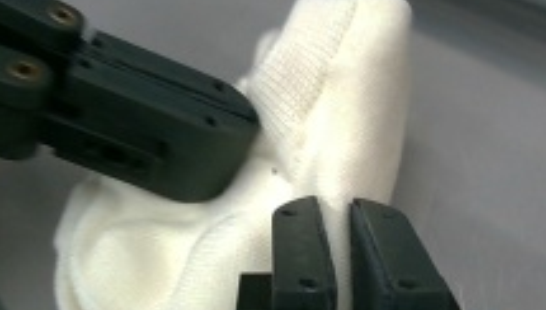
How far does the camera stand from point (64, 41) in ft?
0.39

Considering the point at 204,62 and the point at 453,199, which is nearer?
the point at 453,199

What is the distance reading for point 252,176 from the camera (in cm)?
10.5

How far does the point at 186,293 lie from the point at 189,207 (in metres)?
0.02

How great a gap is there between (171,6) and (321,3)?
125 millimetres

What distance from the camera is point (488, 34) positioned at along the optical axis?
0.16m

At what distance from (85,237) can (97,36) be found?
43 millimetres

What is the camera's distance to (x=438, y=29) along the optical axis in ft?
0.56

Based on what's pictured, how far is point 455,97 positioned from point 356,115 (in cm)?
6.8

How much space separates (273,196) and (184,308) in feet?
0.09

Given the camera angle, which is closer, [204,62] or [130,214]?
[130,214]

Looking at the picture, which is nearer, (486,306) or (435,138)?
(486,306)

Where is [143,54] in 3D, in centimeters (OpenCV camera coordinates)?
(-2.5, -1.9, 10.9)

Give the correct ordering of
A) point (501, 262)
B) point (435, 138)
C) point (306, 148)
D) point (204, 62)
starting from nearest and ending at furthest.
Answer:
point (306, 148) < point (501, 262) < point (435, 138) < point (204, 62)

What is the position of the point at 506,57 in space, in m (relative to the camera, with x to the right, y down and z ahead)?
(0.066, -0.027, 0.157)

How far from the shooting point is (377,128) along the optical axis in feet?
0.32

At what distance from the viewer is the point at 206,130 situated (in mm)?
99

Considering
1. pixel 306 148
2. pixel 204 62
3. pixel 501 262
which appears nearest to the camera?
pixel 306 148

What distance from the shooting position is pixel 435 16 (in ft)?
0.57

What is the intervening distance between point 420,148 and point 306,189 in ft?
0.20

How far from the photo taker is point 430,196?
0.453 ft

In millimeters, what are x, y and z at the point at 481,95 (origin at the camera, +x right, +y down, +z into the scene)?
(57, -16, 152)

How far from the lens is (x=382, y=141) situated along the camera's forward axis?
0.326ft
